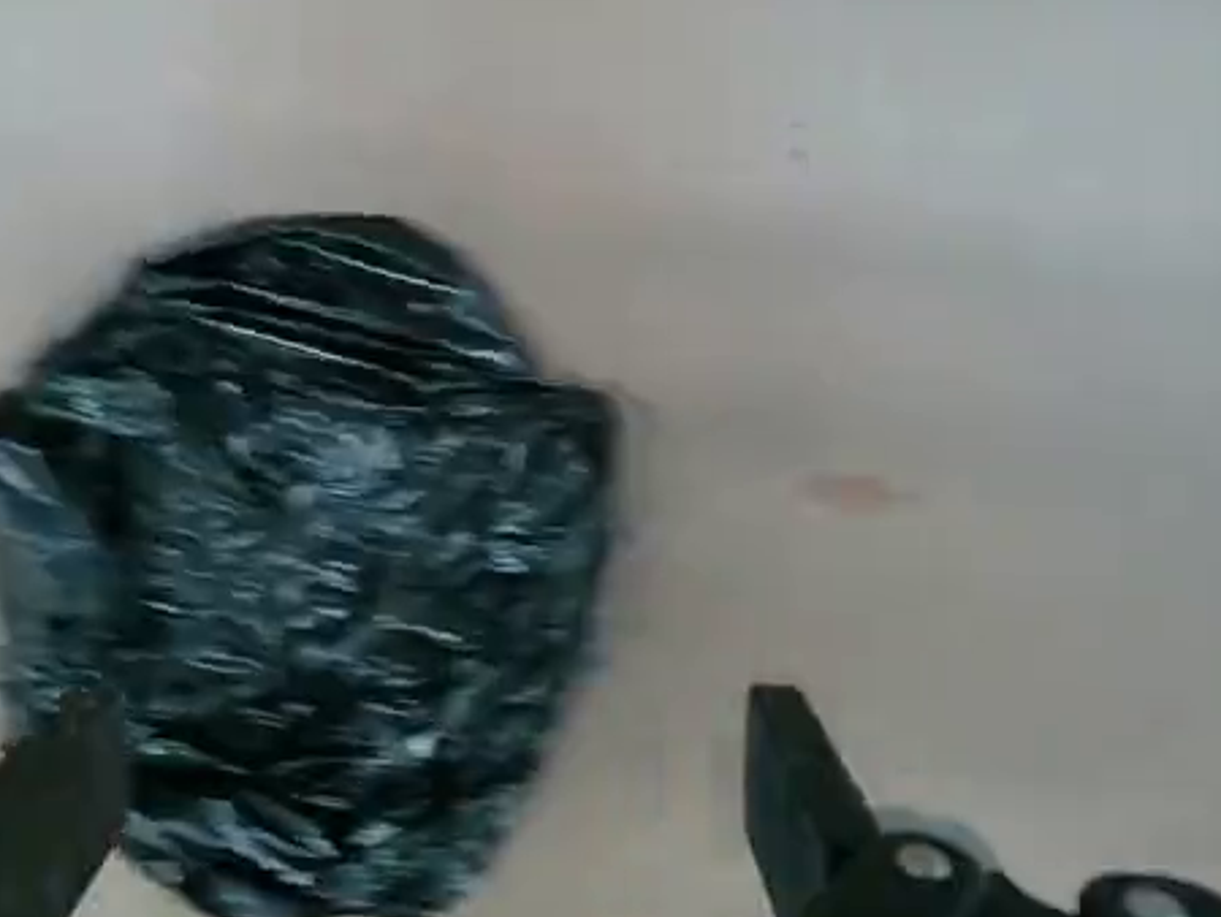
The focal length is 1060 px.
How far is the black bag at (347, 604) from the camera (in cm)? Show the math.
Physical size: about 33.2 cm
Edge pixels: (88, 316), (520, 796)
Size in the image = sqrt((520 - 88)^2 + (796 - 316)^2) = 646 px
Distance from the camera = focal length * physical size / size in the image = 1060 * 33.2 / 646 = 54.5 cm
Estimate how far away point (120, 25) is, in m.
0.517
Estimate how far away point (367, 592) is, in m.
0.574
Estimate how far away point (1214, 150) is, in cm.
57.2
